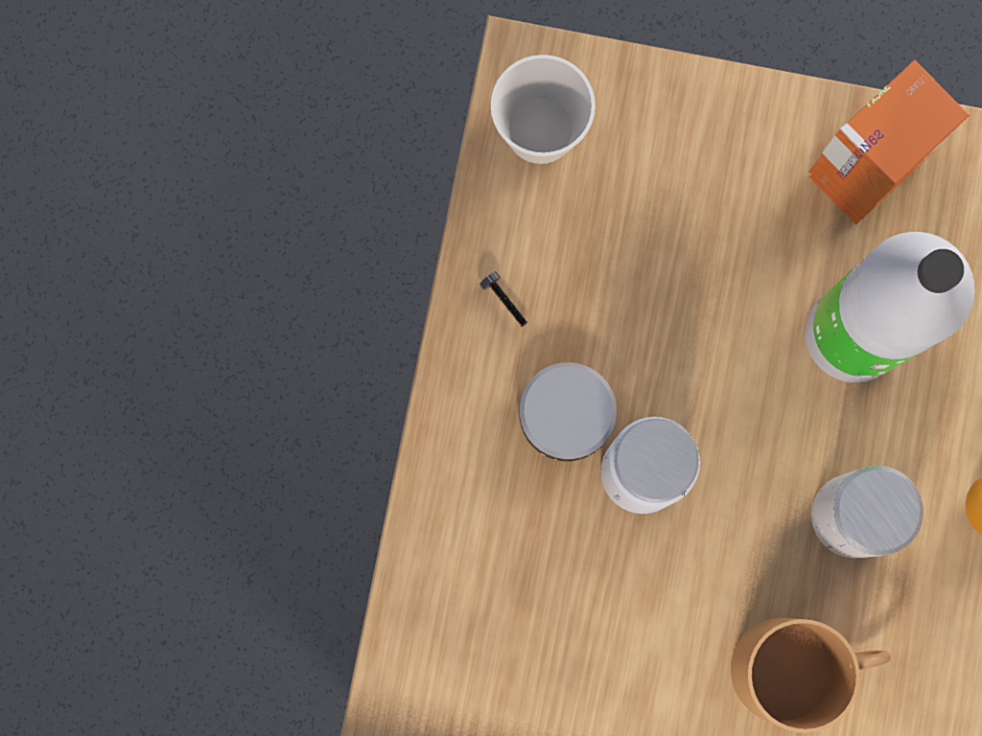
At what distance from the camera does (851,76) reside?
247.9 cm

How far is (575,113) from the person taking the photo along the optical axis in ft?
5.062

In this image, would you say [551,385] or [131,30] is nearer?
[551,385]

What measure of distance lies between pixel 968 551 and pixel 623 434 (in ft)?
1.170

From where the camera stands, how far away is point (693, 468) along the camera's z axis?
4.523 feet

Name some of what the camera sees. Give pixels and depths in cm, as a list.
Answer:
- box [886, 142]: 140.5 cm

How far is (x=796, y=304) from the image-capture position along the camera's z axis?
1.544 metres

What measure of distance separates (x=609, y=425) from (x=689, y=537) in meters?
0.125

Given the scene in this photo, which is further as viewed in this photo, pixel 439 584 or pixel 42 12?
pixel 42 12

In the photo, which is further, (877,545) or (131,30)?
(131,30)

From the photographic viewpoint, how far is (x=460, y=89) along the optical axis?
8.132 ft

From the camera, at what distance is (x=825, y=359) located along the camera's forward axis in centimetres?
150.1

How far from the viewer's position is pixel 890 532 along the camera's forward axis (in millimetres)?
1408

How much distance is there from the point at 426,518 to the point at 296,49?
1.157 m

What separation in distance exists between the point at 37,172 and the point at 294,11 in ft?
1.433

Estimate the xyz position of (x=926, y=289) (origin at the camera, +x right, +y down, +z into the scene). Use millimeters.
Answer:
(316, -57, 1246)

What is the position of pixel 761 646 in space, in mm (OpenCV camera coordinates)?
(237, 243, 1501)

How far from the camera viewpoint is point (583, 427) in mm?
1495
